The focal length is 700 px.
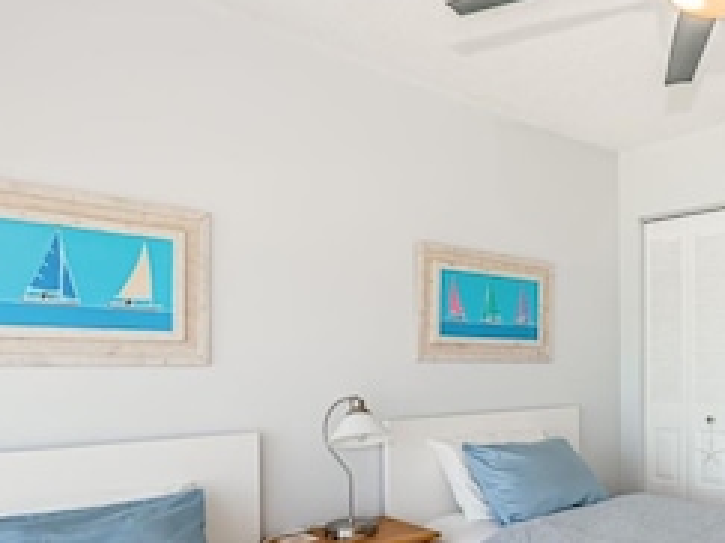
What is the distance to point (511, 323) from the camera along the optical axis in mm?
3470

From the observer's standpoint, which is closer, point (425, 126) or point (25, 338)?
point (25, 338)

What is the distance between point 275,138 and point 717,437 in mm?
2535

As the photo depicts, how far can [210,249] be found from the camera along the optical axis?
9.18 feet

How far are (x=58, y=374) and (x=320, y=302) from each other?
35.0 inches

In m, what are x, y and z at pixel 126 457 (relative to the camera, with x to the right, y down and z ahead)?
(-0.68, 0.60, 2.50)

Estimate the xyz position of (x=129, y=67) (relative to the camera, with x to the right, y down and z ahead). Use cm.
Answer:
(-67, -63, 277)

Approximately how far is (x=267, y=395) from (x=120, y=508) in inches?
27.9

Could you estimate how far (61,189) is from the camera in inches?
102

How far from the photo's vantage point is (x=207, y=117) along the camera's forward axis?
2859mm

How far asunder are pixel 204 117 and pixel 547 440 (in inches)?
73.5

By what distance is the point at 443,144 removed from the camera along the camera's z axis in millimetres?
3378

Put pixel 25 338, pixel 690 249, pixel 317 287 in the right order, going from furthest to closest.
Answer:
pixel 690 249
pixel 317 287
pixel 25 338

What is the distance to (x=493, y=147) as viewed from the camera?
139 inches

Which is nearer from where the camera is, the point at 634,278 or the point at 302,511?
the point at 302,511

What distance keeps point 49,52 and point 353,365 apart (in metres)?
1.39

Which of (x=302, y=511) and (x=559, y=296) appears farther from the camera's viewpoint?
(x=559, y=296)

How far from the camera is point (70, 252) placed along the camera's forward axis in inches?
101

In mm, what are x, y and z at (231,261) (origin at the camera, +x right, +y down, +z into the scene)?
(-406, -15, 2838)

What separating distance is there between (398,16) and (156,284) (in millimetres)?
1257

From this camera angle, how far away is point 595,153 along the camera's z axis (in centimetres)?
395

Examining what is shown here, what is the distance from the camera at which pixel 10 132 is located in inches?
101

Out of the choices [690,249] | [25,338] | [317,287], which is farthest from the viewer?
[690,249]
